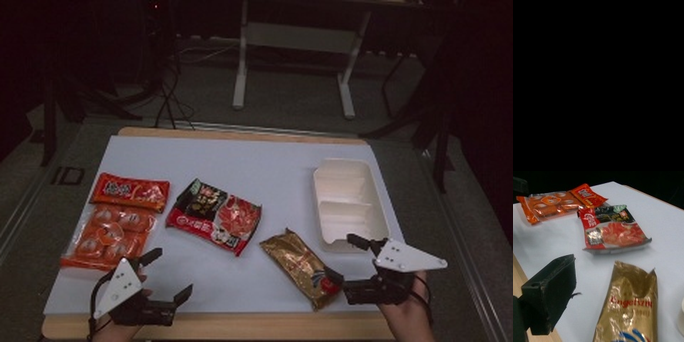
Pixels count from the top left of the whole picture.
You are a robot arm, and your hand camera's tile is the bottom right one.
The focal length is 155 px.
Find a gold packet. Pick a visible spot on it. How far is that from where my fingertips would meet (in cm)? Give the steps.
Where the fingertips would meet: at (633, 265), depth ≈ 11.2 cm
Gold packet: at (631, 313), depth ≈ 21.7 cm
Ahead = object depth − fingertip depth = 21.7 − 11.2 = 10.5 cm
Right of the fingertips ≈ 0.5 cm
Down from the fingertips ≈ 7.4 cm
Total distance = √(ahead² + right² + down²) = √(10.5² + 0.5² + 7.4²) = 12.9 cm
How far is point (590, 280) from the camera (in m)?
0.29
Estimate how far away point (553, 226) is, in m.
0.42
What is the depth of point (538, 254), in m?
0.34
